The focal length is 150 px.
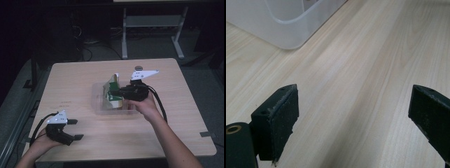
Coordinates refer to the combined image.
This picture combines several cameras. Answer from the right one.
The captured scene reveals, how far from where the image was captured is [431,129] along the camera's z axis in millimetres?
71

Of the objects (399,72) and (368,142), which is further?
(399,72)

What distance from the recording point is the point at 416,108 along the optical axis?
0.263 feet

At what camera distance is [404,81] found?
19.3 centimetres

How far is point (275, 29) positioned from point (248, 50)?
6.1 cm

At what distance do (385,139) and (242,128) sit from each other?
13.3 centimetres

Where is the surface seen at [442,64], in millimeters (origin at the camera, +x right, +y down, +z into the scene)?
(151, -29, 215)

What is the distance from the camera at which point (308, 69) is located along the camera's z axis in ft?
0.62

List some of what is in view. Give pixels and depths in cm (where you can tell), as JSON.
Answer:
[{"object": "clear plastic tray", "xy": [279, 21]}, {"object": "table", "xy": [360, 70], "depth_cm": 19.7}]

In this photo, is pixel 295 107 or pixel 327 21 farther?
pixel 327 21

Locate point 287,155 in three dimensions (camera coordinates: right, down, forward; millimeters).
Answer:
(-46, 66, 139)

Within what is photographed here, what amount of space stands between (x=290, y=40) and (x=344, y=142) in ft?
0.42

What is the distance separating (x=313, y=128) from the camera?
15.4cm

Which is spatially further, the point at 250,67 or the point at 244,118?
the point at 250,67

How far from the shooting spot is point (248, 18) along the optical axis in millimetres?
176

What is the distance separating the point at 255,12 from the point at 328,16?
109 millimetres

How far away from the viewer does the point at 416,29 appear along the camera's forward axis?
0.25 metres

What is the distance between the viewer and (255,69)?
0.601ft
